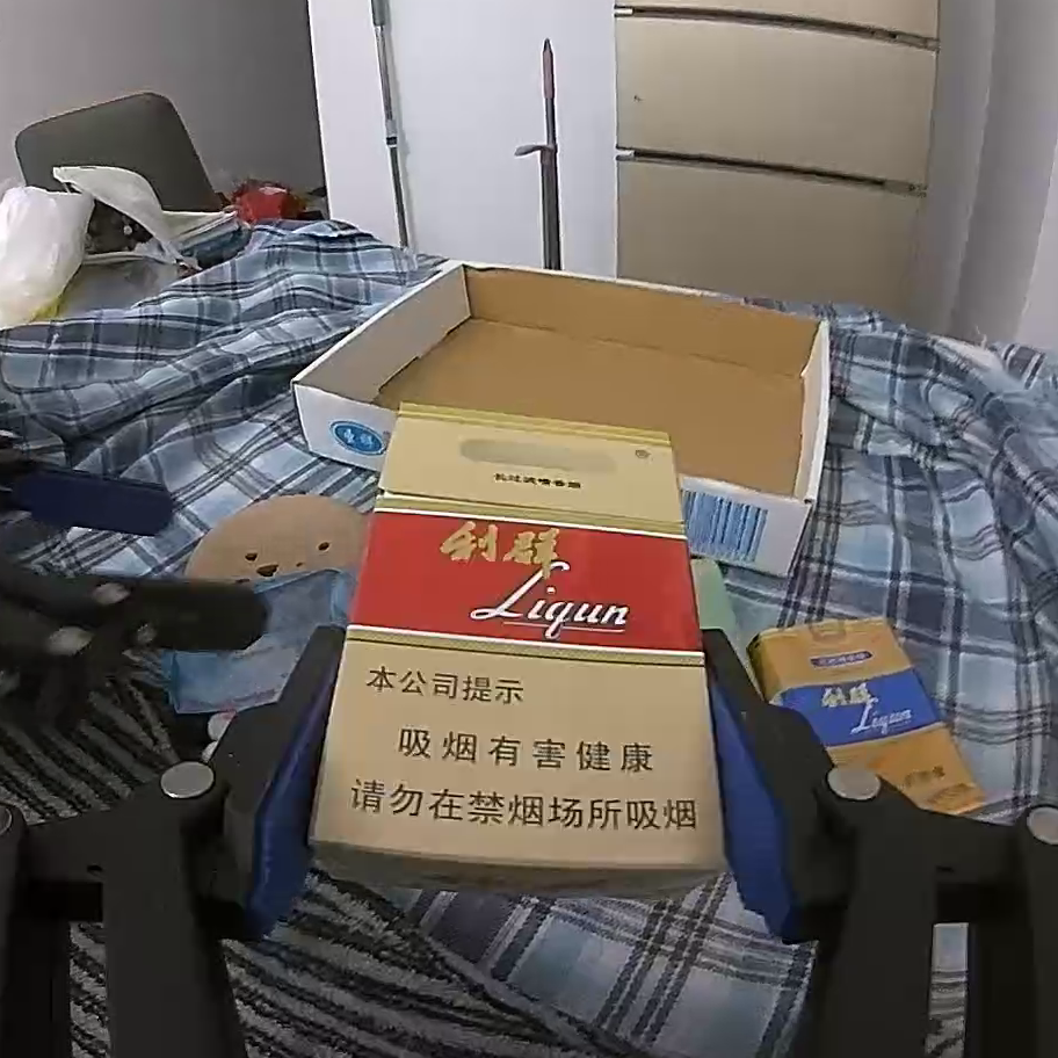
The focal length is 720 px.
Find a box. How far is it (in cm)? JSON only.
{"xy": [516, 729], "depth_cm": 9.3}
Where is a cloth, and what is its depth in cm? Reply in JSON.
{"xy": [382, 1022], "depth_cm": 12.1}
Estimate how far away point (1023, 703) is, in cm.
20.3
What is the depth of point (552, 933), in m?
0.162
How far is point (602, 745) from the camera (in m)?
0.093
